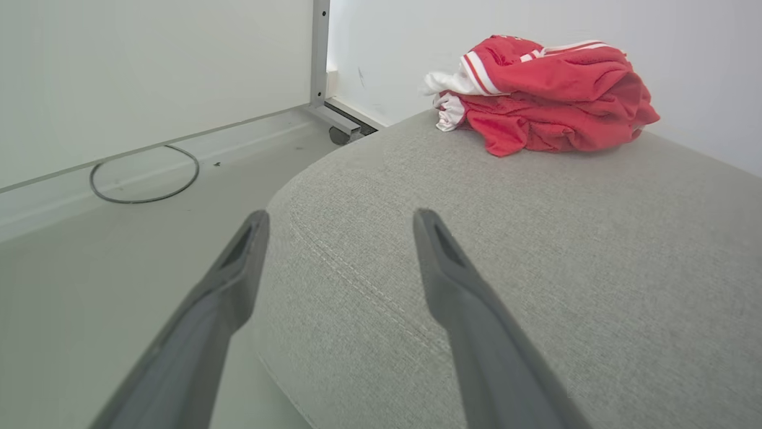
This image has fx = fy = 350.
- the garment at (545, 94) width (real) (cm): 12
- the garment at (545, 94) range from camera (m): 0.33
